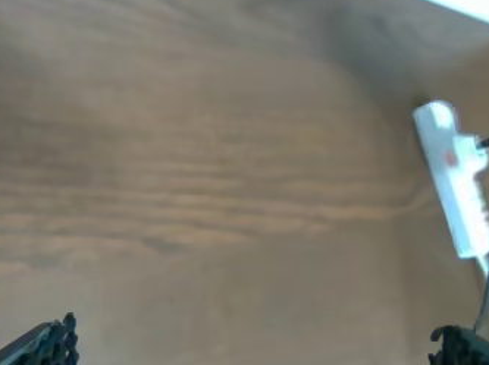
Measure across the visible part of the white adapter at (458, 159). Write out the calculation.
Real size: about 20.4 cm
Edges: (440, 102), (488, 251)
Size in pixels = sqrt((488 - 440)^2 + (251 - 102)^2) = 157 px
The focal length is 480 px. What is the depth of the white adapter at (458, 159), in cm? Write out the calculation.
Distance from the camera = focal length * real size / size in pixels = 480 * 20.4 / 157 = 62.4 cm
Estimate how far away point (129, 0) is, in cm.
42.0
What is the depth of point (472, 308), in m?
0.591
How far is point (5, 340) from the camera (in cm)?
28.5
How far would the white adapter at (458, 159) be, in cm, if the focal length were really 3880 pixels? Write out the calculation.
Distance from the camera = focal length * real size / size in pixels = 3880 * 20.4 / 157 = 504.2 cm
